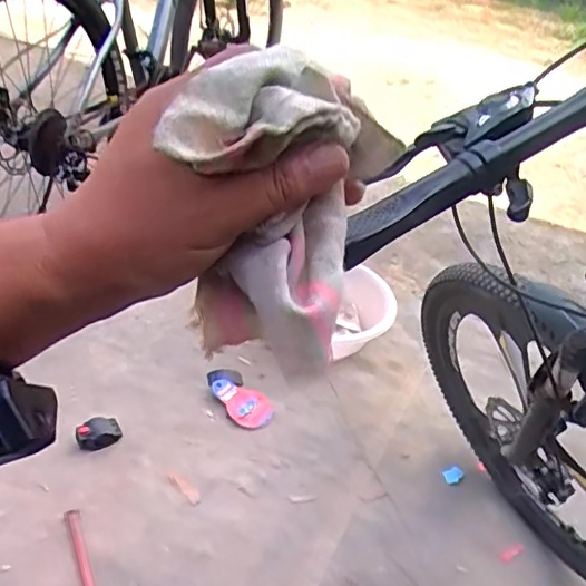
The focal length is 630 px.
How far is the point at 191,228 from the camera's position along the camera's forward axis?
257mm

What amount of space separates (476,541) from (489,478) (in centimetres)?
13.0

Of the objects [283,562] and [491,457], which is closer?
[283,562]

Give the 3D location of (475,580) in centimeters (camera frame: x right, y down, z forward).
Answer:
(28.1, 44.4, 96.5)

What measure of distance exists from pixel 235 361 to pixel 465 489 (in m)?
0.492

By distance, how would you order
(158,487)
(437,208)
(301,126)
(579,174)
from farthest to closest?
(579,174) > (158,487) > (437,208) > (301,126)

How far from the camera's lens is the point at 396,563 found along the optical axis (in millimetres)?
968

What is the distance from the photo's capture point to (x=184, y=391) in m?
1.176

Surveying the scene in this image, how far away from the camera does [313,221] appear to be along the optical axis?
27.5 cm

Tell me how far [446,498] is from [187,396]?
496mm

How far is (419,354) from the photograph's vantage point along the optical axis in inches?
54.55

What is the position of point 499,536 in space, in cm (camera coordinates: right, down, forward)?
(33.3, 39.3, 100.9)

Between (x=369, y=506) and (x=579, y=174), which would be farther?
(x=579, y=174)

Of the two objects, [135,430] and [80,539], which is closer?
[80,539]

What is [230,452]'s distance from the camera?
1.105m

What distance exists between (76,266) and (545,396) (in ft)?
1.879

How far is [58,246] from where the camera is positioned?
262 millimetres

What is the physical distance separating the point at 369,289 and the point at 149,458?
20.79 inches

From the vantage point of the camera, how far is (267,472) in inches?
42.19

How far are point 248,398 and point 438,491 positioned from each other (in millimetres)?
380

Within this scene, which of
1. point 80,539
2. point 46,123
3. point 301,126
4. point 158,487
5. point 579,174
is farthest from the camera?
point 579,174

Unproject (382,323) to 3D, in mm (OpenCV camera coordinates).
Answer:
(181, 62, 1263)

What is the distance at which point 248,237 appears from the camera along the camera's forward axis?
0.887 ft
